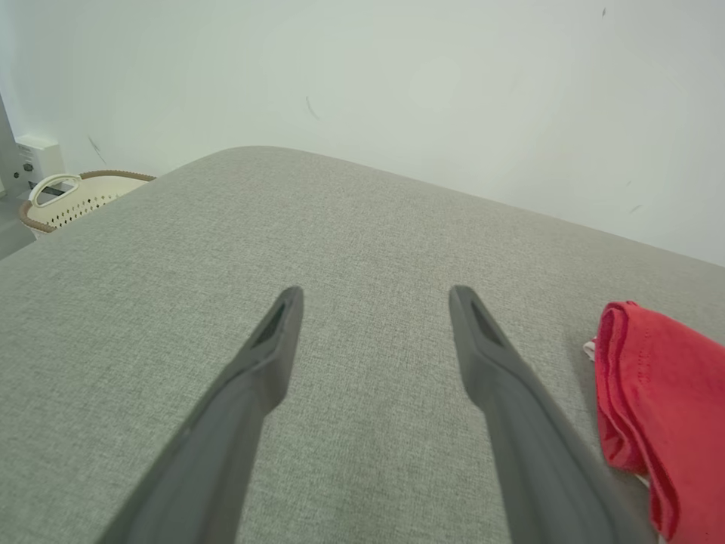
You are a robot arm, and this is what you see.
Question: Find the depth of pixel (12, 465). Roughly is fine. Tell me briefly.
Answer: From the viewpoint of this photo, pixel (12, 465) is 6 in away.

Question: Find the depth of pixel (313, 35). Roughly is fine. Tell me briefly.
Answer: From the viewpoint of this photo, pixel (313, 35) is 22 in away.

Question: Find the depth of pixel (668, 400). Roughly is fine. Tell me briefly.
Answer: From the viewpoint of this photo, pixel (668, 400) is 7 in away.

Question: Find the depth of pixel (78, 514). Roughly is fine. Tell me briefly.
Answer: From the viewpoint of this photo, pixel (78, 514) is 5 in away.

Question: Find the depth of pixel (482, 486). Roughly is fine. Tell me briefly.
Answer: From the viewpoint of this photo, pixel (482, 486) is 6 in away.

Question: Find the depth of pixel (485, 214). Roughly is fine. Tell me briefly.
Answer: From the viewpoint of this photo, pixel (485, 214) is 15 in away.

